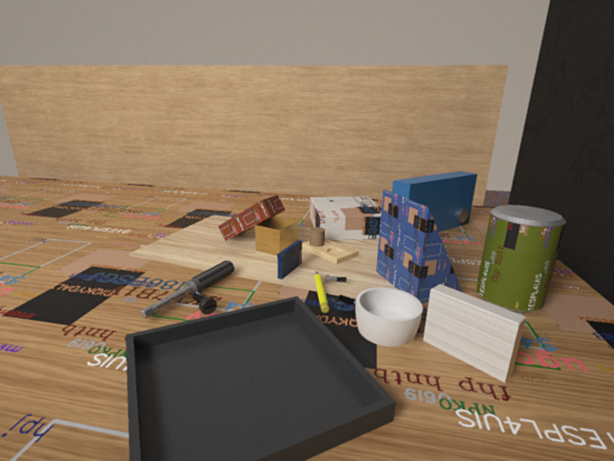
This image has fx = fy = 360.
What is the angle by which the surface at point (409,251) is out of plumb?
0 deg
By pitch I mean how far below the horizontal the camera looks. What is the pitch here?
19 deg
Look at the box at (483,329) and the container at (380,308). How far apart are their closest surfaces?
0.5cm
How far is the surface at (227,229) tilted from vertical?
0 deg
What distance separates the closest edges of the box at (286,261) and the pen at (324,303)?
3.1cm
